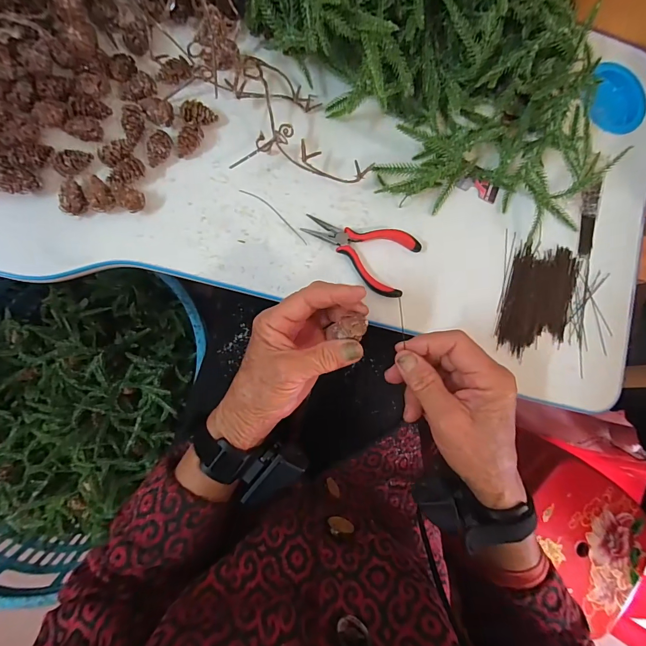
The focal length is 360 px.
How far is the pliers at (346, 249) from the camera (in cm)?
39.7
